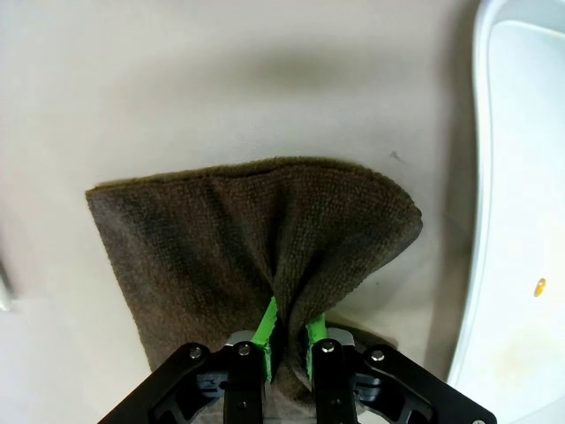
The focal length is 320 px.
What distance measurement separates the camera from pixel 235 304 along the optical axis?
0.148m

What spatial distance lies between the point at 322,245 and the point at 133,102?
0.103 meters

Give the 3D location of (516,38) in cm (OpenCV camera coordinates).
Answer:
(11.3, -8.7, 10.9)

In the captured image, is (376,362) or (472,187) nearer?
(376,362)

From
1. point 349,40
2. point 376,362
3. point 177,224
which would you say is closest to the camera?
point 376,362

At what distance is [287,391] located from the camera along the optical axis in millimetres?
150

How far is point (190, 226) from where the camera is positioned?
0.138 m

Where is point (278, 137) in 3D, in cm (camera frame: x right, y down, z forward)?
(-0.2, -3.4, 13.2)

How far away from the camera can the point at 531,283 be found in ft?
0.494

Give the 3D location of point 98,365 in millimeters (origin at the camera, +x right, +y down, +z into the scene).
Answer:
(-126, 100, 178)

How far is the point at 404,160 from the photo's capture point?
0.134m

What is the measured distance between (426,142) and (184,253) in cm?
12.1

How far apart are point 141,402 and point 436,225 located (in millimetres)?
141

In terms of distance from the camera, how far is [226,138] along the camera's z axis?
132 millimetres

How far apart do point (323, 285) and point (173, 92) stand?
0.336 ft

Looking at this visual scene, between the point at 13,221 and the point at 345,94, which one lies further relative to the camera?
the point at 13,221

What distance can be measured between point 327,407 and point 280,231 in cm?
7.5

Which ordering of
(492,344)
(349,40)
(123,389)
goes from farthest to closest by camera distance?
(123,389), (492,344), (349,40)

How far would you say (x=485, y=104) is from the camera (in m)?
0.108

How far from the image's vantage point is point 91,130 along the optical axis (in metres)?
0.130

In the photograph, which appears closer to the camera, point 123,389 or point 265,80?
point 265,80

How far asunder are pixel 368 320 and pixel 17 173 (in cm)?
21.1

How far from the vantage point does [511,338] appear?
16.3 centimetres
